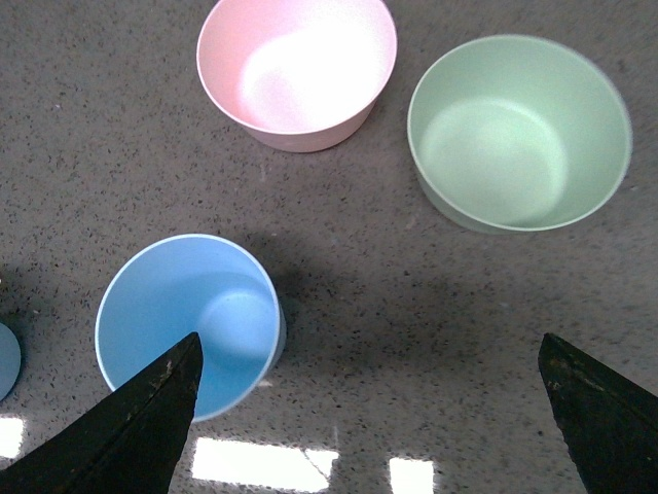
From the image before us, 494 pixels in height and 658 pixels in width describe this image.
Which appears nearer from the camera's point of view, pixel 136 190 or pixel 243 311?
pixel 243 311

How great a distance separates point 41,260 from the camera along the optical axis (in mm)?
267

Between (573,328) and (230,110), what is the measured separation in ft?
0.807

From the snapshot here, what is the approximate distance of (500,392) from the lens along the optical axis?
22.9cm

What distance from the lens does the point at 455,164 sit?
10.32 inches

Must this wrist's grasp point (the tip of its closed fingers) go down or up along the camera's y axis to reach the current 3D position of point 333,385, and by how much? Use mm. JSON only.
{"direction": "down", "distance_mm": 54}

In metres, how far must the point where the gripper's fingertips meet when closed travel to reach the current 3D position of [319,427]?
0.151

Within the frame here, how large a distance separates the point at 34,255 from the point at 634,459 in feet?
1.048

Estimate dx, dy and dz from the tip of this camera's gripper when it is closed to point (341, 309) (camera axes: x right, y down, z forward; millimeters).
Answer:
(-1, 12, 146)

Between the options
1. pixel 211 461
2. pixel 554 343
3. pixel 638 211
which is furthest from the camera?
pixel 638 211

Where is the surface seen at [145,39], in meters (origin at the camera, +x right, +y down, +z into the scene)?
(-0.141, -0.162, 0.310)

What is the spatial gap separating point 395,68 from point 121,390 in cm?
27.6

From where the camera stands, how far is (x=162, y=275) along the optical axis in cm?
19.3

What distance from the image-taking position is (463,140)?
0.266 metres

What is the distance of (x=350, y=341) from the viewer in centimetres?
24.1

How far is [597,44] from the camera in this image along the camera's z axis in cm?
28.5

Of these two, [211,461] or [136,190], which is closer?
[211,461]

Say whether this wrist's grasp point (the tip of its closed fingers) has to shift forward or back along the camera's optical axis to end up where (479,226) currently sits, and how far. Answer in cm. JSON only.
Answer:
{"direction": "forward", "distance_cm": 12.1}

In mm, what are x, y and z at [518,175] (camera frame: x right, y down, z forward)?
(120, -48, 258)

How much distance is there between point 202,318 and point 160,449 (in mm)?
172

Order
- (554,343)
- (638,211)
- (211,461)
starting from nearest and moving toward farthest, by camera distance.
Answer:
(554,343) < (211,461) < (638,211)

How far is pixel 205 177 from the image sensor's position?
276mm

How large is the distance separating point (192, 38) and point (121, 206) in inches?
5.50

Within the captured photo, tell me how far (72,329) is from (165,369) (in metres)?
0.215

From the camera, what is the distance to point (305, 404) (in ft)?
0.766

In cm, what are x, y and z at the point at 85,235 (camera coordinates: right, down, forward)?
(-16.2, -1.1, 27.0)

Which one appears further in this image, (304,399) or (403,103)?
(403,103)
